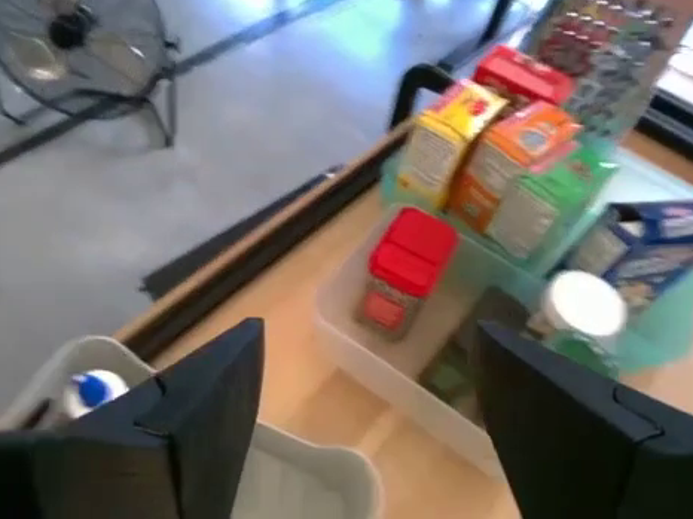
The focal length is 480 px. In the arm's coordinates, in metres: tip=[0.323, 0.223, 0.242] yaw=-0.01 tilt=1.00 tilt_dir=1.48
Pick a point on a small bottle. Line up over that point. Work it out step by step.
Small bottle: pixel (97, 385)
Where the gripper would land: (294, 517)
Offset right in the image ≈ -0.106 m
Offset up in the image ≈ 0.041 m
Image right, in the arm's axes = (cos(yaw), sin(yaw)) = (cos(-0.01), sin(-0.01)) = (1.000, -0.010)
Image up, in the arm's axes = (-sin(yaw), cos(yaw)) = (0.010, 1.000)
Move = offset right × image right + offset up × image up = -0.106 × (1.000, -0.010) + 0.041 × (0.010, 1.000) = (-0.106, 0.042) m
New position = tip + move = (0.323, 0.223) + (-0.106, 0.042) = (0.217, 0.265) m
Distance to move = √((-0.106)² + 0.042²) = 0.114 m
Already lined up (within 0.02 m)? 0.114 ≥ 0.02, so no
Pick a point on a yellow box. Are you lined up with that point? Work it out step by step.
Yellow box: pixel (454, 119)
Where the gripper would land: (294, 517)
Offset right in the image ≈ 0.099 m
Offset up in the image ≈ 0.236 m
Image right, in the arm's axes = (cos(yaw), sin(yaw)) = (cos(-0.01), sin(-0.01)) = (1.000, -0.010)
Image up, in the arm's axes = (-sin(yaw), cos(yaw)) = (0.010, 1.000)
Move = offset right × image right + offset up × image up = 0.099 × (1.000, -0.010) + 0.236 × (0.010, 1.000) = (0.101, 0.235) m
New position = tip + move = (0.323, 0.223) + (0.101, 0.235) = (0.424, 0.458) m
Distance to move = √(0.101² + 0.235²) = 0.256 m
Lined up (within 0.02 m)? 0.256 ≥ 0.02, so no
